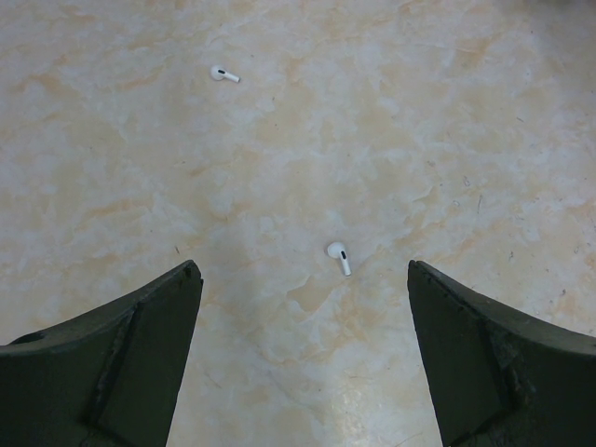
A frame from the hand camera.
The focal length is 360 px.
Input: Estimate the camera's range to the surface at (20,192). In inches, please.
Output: About 14.8 in from the camera.
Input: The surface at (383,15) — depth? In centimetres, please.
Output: Looks like 40.9 cm.
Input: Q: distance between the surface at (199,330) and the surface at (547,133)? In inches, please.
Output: Somewhere around 15.4 in.
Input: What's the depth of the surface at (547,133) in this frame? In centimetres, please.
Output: Maybe 36.4 cm.
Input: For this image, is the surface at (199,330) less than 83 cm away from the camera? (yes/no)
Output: Yes.
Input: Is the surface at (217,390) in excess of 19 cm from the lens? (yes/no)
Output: Yes.
